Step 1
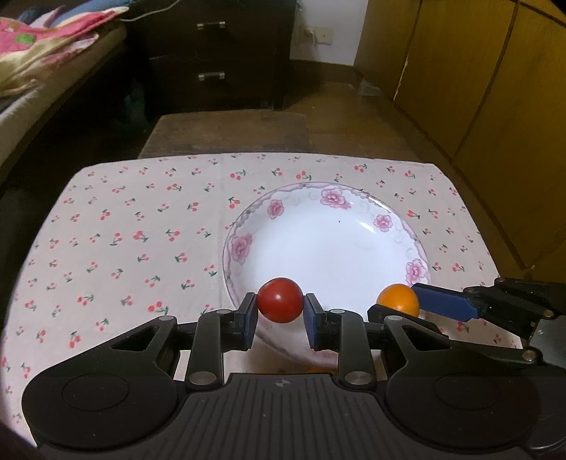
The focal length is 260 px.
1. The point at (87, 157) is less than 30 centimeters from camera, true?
Nope.
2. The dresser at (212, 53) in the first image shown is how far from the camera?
71.9 centimeters.
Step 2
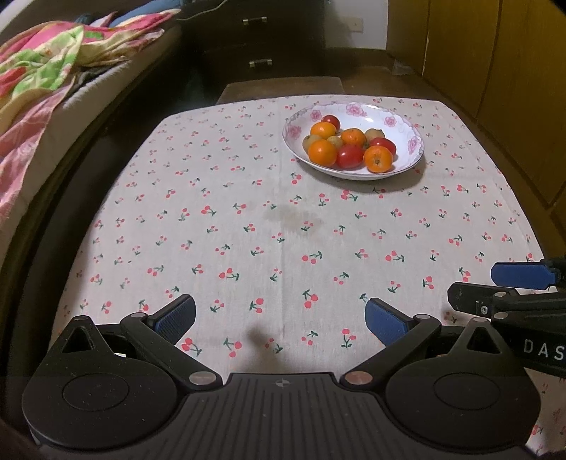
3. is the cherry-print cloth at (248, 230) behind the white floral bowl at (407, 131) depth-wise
Nope.
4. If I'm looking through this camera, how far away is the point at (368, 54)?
120.7 centimeters.
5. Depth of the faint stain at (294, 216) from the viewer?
28.2 centimeters.
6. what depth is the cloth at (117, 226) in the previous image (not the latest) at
25.6 centimeters.
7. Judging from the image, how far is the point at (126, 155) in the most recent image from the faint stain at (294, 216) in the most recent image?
39.1 centimeters.
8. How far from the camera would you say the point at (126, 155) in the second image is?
44.6 centimeters.
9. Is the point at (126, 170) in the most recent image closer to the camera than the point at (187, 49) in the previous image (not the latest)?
Yep.
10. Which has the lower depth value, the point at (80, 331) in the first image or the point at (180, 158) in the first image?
The point at (80, 331) in the first image.
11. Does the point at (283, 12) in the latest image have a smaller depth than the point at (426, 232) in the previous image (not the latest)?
Nope.
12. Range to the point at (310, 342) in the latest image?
20.3 centimeters.
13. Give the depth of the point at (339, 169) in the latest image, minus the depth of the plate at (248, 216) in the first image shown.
6.3 centimeters.
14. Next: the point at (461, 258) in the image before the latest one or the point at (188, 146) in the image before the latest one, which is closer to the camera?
The point at (461, 258) in the image before the latest one.
